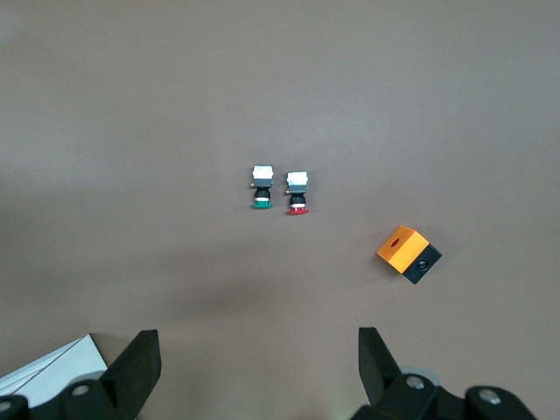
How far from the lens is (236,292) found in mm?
662

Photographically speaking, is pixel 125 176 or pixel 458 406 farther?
pixel 125 176

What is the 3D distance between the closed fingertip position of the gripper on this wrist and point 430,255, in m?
0.493

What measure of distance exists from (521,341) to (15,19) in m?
1.141

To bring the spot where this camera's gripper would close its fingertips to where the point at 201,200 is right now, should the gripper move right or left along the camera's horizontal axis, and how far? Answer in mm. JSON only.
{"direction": "left", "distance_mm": 142}

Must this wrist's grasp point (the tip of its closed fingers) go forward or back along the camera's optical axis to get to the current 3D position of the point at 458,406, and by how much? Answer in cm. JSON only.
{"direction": "back", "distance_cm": 6.4}

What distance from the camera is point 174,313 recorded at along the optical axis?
0.665m

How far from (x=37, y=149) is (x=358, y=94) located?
0.611m

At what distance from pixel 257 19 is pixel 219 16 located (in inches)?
2.75

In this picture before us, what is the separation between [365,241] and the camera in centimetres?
65.3

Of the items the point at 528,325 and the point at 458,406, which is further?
the point at 528,325

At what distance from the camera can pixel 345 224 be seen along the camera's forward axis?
650 millimetres

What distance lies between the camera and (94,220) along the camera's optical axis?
2.123 ft

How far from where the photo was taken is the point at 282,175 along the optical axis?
0.640 meters

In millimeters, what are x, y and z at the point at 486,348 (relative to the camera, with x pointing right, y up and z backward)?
(412, -277, -677)

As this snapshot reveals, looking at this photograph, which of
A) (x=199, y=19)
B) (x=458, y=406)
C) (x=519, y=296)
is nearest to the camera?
(x=458, y=406)

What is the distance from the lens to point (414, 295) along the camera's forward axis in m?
0.665

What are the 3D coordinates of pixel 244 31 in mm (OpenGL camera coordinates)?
(-68, 326, -611)

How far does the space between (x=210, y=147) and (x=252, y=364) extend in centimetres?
43.6

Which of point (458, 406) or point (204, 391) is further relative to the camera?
point (204, 391)

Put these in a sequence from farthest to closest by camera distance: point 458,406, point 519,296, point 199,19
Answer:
point 519,296
point 199,19
point 458,406

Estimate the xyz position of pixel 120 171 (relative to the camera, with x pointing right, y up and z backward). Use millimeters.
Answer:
(-306, 75, -638)

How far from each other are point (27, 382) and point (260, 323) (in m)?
0.377

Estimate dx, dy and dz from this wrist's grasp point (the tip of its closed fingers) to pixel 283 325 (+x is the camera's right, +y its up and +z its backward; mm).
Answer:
(13, -165, -506)

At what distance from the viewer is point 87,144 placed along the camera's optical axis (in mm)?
632

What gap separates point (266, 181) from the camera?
2.021 feet

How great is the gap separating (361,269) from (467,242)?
0.696ft
